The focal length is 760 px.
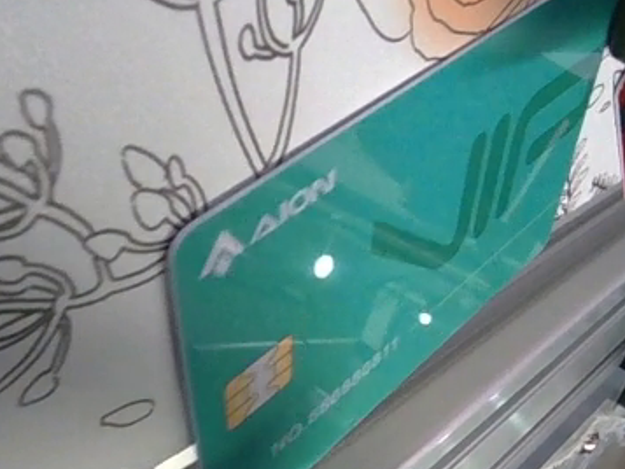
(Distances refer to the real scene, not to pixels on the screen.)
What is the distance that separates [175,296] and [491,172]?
0.195 ft

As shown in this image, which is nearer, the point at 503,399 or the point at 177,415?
the point at 177,415

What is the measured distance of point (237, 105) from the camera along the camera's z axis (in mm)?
64

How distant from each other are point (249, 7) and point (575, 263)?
159 millimetres

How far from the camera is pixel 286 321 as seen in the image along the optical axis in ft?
0.279

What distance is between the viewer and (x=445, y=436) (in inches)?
5.97

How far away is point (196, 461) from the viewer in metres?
0.086

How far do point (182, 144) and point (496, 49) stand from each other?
5.0 centimetres

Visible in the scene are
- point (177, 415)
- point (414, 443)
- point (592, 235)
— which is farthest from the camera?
point (592, 235)

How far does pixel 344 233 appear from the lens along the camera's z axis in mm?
87

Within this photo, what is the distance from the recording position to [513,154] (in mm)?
116

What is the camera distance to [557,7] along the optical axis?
0.105m

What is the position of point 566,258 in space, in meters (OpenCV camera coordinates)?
(0.059, 0.006, 0.190)

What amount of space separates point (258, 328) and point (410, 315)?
3.8 cm

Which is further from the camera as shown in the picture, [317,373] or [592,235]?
[592,235]

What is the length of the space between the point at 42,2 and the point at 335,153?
0.126ft

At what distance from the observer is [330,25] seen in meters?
0.069

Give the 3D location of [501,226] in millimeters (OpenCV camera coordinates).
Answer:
(29, -1, 126)

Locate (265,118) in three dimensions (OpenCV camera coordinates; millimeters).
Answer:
(-4, -10, 67)

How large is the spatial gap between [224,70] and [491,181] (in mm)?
62

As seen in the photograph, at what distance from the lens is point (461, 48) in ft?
0.295

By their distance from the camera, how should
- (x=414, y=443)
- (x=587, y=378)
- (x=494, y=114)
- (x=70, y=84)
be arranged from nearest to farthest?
1. (x=70, y=84)
2. (x=494, y=114)
3. (x=414, y=443)
4. (x=587, y=378)

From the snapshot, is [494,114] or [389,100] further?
[494,114]
